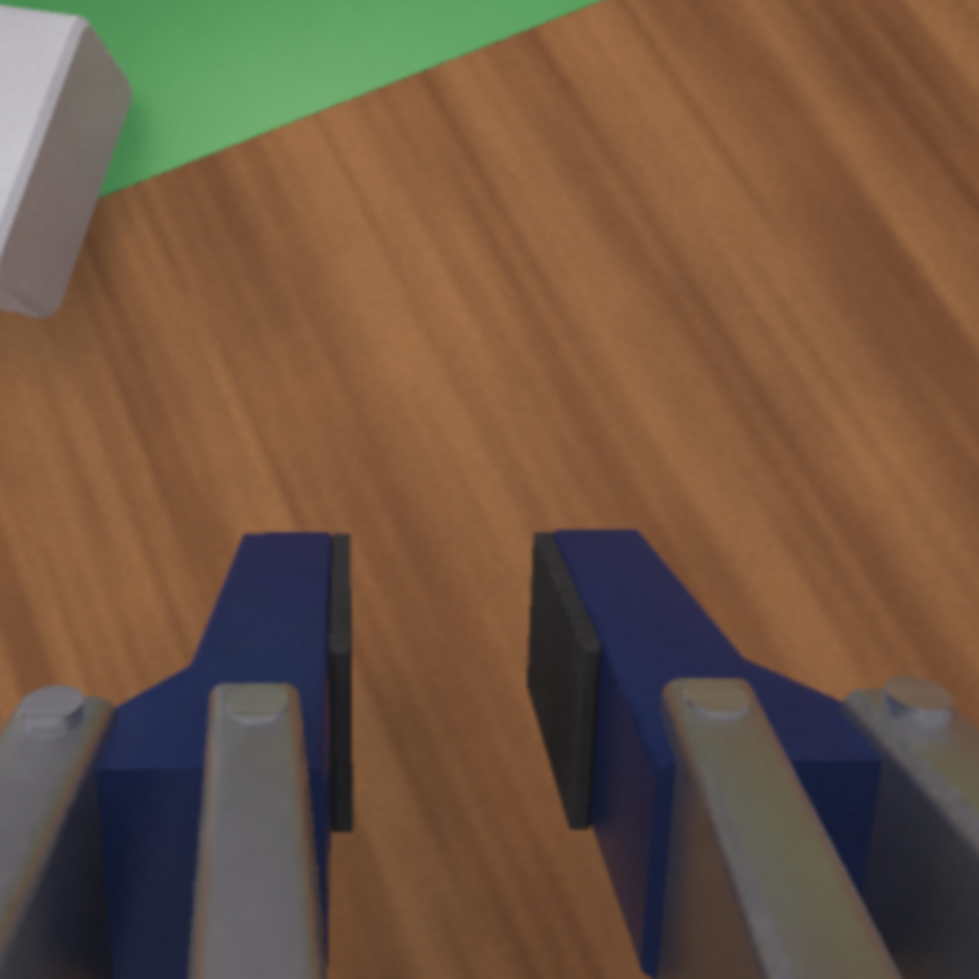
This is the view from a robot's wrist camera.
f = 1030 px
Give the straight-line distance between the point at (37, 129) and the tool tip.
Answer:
8.3 centimeters
